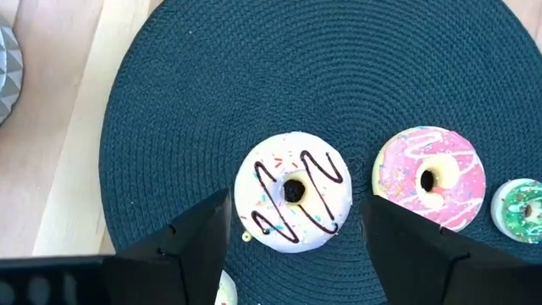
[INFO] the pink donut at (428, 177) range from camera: 20.9 cm
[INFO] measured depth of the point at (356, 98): 21.7 cm
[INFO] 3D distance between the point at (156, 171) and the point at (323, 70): 14.8 cm
